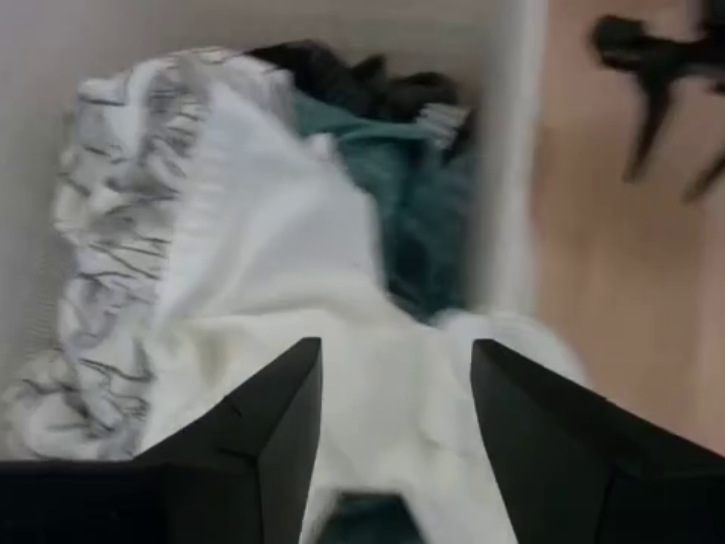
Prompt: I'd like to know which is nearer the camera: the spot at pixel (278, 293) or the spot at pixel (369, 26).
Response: The spot at pixel (278, 293)

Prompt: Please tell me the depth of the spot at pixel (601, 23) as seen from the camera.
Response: Approx. 33.3 cm

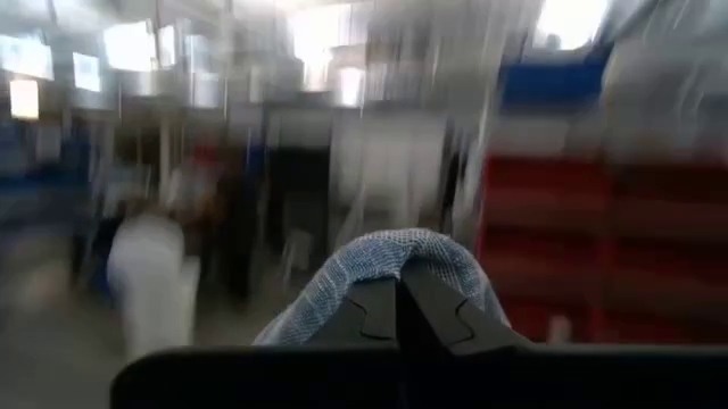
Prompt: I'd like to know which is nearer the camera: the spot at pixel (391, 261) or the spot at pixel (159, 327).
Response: The spot at pixel (391, 261)

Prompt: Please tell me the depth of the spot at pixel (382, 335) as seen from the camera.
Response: Approx. 6.2 cm

